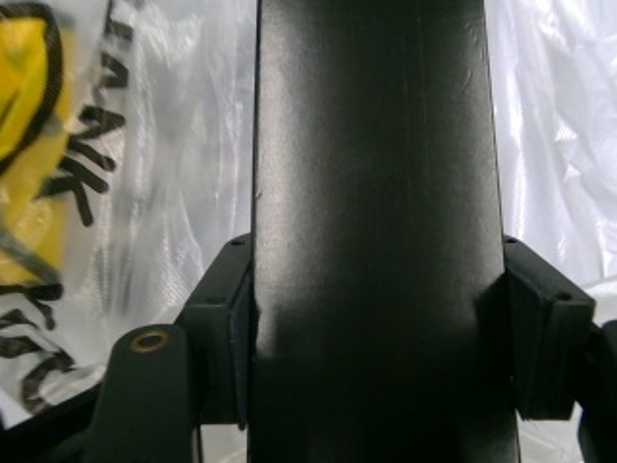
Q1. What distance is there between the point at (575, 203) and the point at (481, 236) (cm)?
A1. About 13.5 cm apart.

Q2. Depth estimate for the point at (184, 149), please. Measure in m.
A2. Roughly 0.182 m from the viewpoint.

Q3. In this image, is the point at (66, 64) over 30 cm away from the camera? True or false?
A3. False

